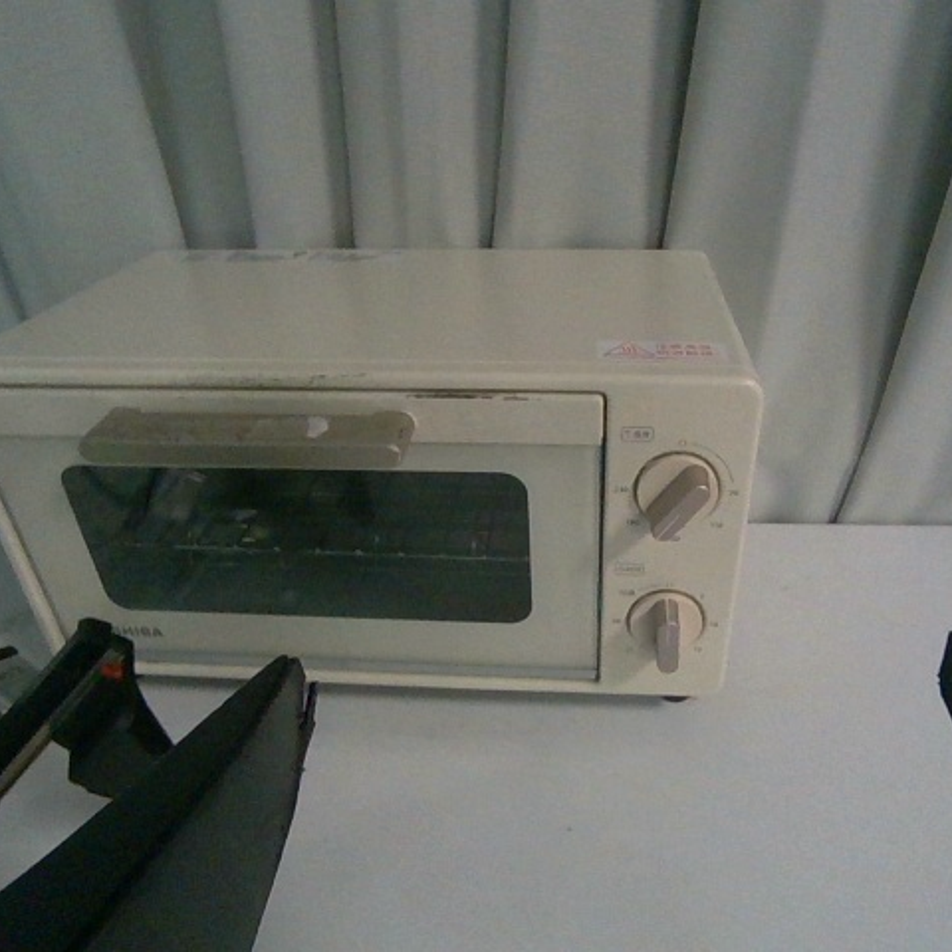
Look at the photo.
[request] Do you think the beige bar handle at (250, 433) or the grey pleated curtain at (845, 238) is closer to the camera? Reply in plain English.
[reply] Between the beige bar handle at (250, 433) and the grey pleated curtain at (845, 238), the lens is nearest to the beige bar handle.
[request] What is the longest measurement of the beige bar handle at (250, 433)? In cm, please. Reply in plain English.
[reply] At its longest, the beige bar handle at (250, 433) measures roughly 13cm.
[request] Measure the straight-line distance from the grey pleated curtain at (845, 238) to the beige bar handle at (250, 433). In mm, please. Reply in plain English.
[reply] The Euclidean distance from the grey pleated curtain at (845, 238) to the beige bar handle at (250, 433) measures 368mm.
